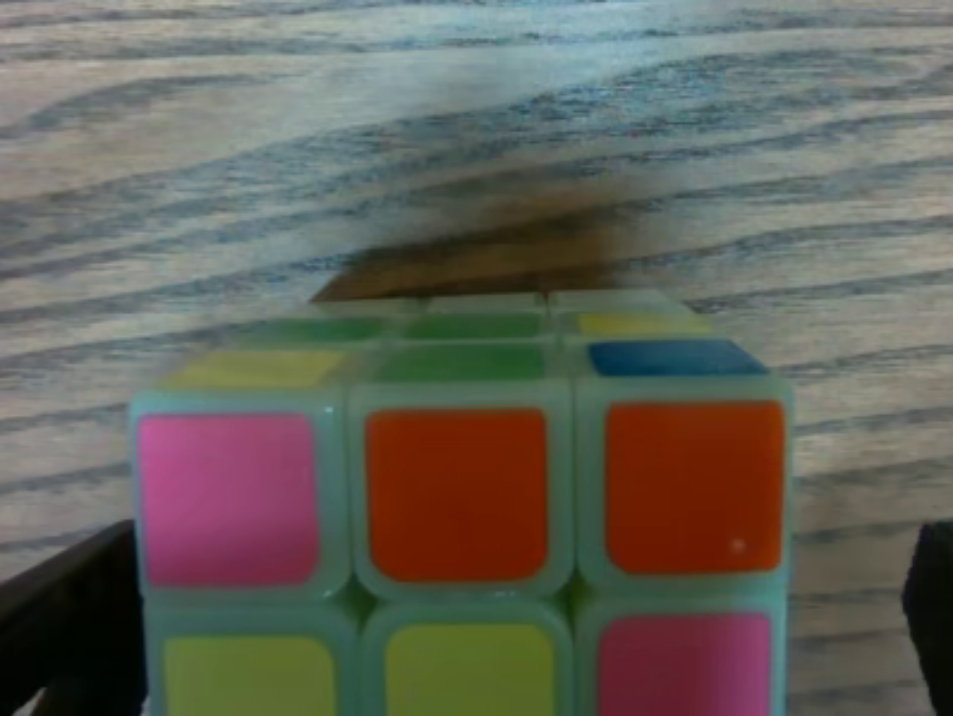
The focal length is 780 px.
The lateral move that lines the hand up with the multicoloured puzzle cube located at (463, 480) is 0.5 cm left.
